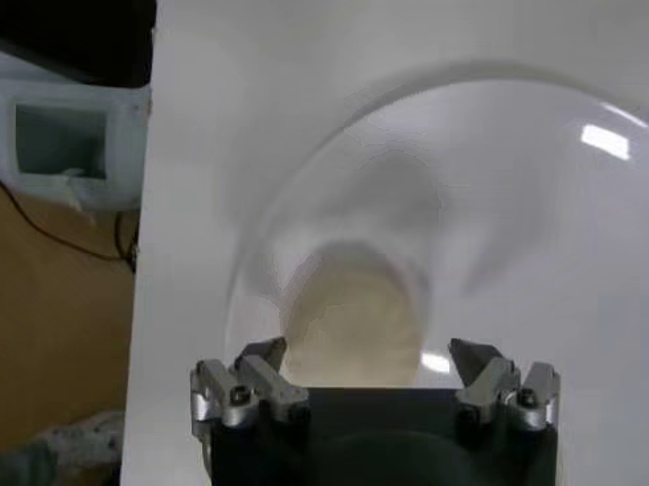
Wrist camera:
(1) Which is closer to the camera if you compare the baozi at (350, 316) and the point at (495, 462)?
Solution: point at (495, 462)
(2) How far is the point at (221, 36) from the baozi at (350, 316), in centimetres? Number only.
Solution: 19.3
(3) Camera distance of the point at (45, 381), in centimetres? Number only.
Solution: 103.7
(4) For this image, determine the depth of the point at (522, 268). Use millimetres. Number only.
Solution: 266
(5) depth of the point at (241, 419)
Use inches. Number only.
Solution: 5.6
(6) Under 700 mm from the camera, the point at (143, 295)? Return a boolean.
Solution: True
